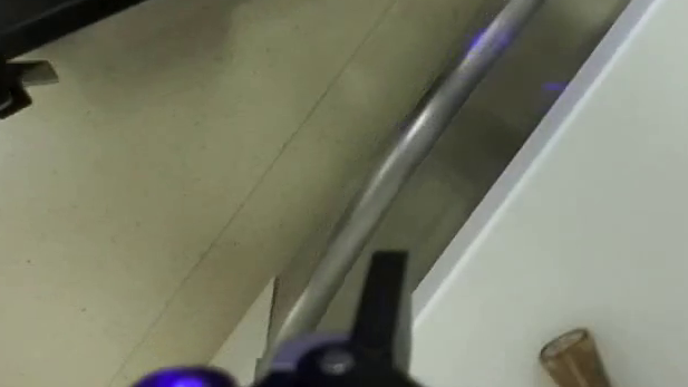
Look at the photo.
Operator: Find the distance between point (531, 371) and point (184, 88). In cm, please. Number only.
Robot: 94.6
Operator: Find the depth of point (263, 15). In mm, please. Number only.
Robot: 1285
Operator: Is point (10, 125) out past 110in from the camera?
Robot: nope
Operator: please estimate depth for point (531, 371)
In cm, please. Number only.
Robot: 47.4
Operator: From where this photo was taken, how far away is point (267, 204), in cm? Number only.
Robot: 135.9
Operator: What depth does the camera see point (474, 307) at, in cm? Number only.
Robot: 46.2
